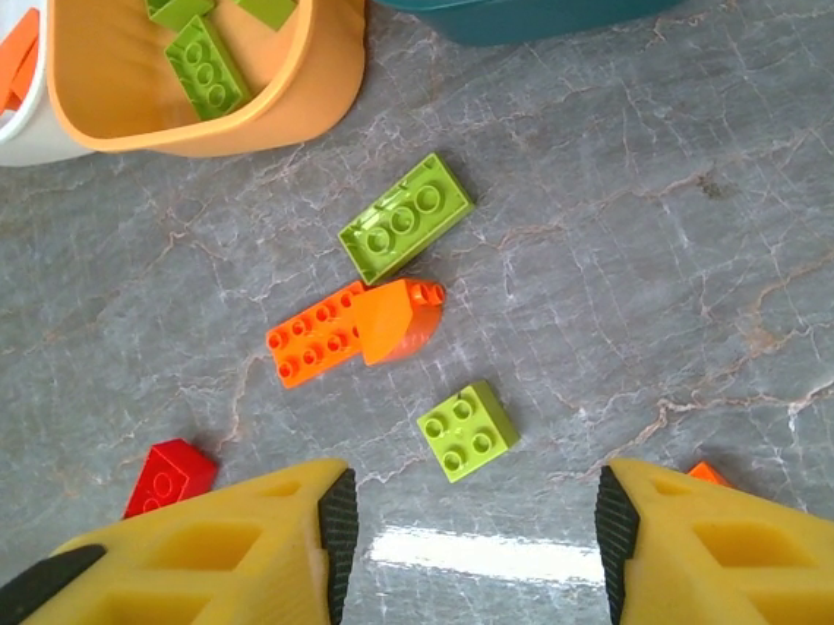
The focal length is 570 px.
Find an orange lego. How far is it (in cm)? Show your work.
Position in the image: (316, 338)
Edge pixels: (309, 309), (339, 362)
Size in pixels = √((339 - 309)² + (362 - 309)²) = 61 px
True size ≈ 3.2 cm
Distance = focal length · true size / size in pixels = 570 · 3.2 / 61 = 29.9 cm
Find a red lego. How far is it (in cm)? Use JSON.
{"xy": [177, 472], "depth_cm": 30.1}
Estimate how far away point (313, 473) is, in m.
0.082
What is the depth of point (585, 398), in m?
0.247
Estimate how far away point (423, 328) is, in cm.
26.1
